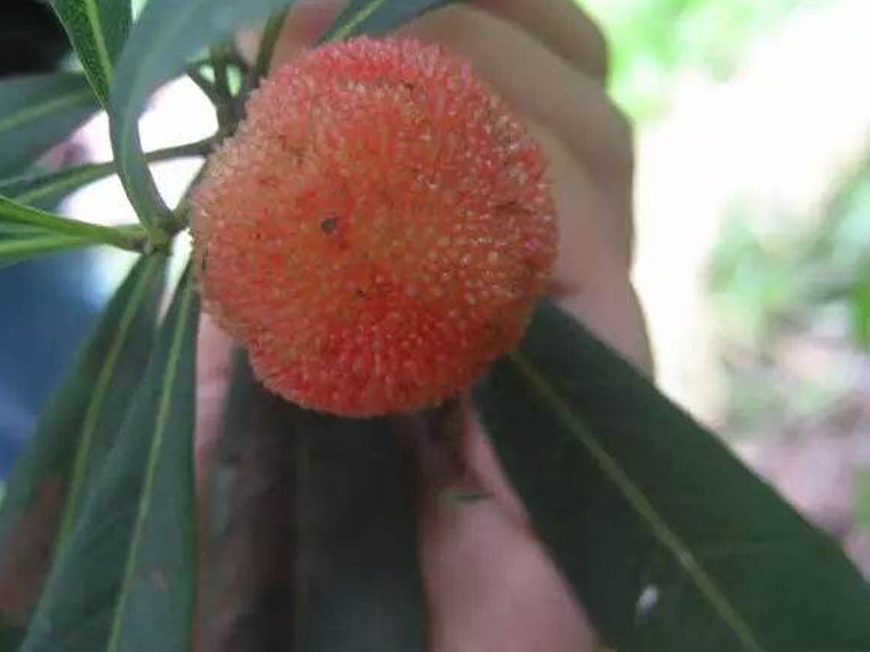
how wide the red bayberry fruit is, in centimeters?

about 2.5 centimetres

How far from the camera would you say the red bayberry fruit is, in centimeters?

about 12.7 centimetres

